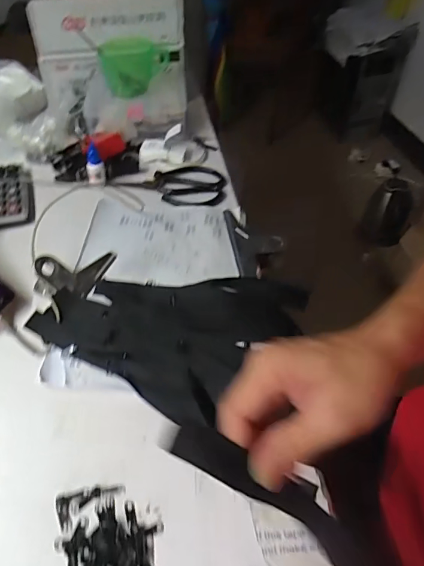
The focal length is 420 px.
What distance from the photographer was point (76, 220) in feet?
1.929

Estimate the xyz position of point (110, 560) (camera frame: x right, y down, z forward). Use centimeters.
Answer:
(-7.9, 21.1, 31.9)

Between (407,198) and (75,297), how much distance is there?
4.717ft

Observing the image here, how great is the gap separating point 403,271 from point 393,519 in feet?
3.596

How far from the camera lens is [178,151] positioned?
714 mm

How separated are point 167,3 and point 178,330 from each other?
602 mm

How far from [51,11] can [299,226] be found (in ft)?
5.321

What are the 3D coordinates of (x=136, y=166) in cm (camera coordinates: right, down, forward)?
(-12.7, -19.4, 67.5)

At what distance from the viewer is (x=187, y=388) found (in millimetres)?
390

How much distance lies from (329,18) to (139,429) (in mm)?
2270

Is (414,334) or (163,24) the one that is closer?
(414,334)

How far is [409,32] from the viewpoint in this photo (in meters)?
1.900

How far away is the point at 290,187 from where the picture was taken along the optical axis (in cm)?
215.7

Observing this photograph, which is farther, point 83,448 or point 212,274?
point 212,274

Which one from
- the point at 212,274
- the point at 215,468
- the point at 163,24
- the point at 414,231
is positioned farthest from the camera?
the point at 414,231

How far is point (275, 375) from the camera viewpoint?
272 millimetres

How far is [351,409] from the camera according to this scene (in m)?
0.267

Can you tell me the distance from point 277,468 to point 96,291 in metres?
0.318

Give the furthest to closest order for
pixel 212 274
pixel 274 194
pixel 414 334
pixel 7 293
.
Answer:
pixel 274 194, pixel 212 274, pixel 7 293, pixel 414 334

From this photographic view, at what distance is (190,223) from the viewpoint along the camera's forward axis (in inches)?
22.80

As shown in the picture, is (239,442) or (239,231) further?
(239,231)

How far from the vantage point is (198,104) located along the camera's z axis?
2.709 ft

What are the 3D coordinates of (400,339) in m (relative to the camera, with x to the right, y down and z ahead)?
(0.123, 0.037, 0.295)
